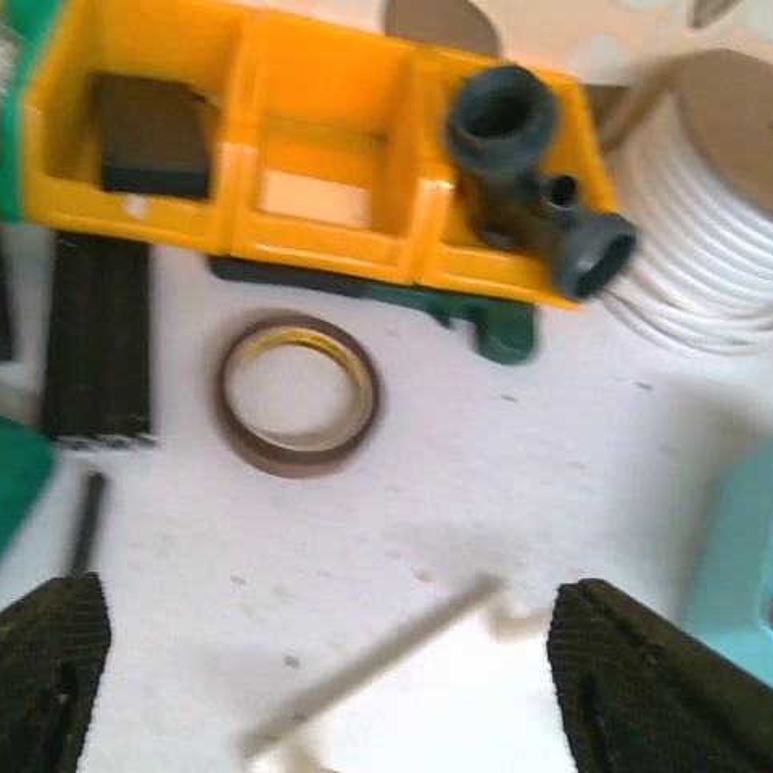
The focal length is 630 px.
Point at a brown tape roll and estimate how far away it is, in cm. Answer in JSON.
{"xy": [308, 454], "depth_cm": 34.4}
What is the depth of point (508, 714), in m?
0.307
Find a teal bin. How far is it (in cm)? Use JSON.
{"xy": [756, 564], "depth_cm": 31.4}
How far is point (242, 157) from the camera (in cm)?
36.5
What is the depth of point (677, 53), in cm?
47.1
